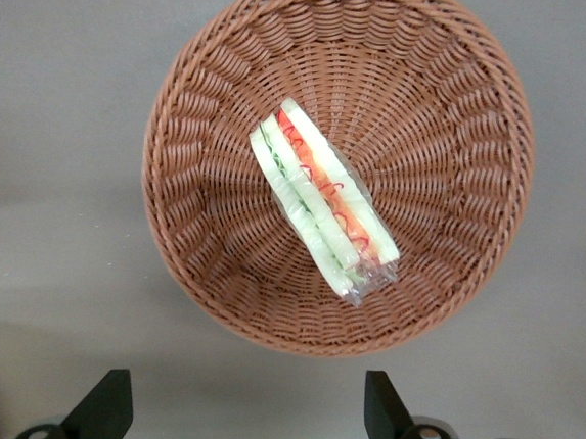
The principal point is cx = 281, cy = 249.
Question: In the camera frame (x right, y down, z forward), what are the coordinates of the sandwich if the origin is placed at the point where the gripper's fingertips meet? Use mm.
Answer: (38, -78, 92)

